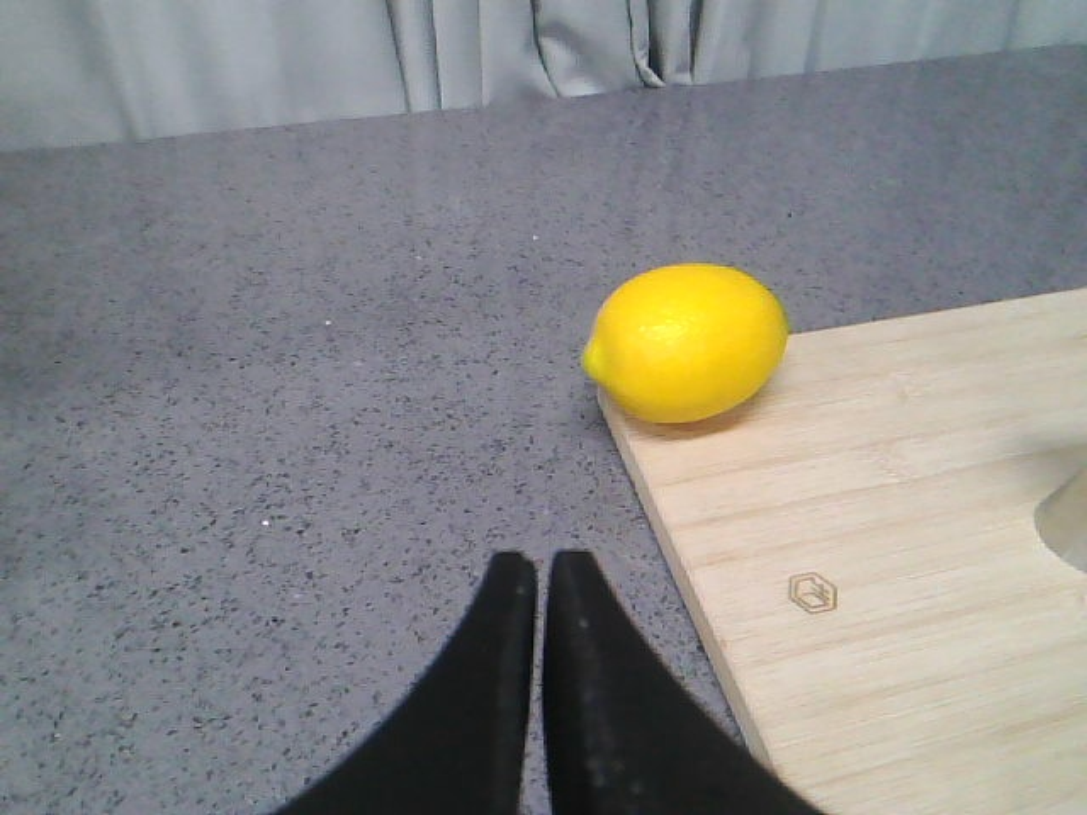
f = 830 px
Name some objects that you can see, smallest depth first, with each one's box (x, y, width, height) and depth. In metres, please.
wooden cutting board: [601, 289, 486, 526]; 0.304 m
yellow lemon: [583, 263, 205, 160]; 0.321 m

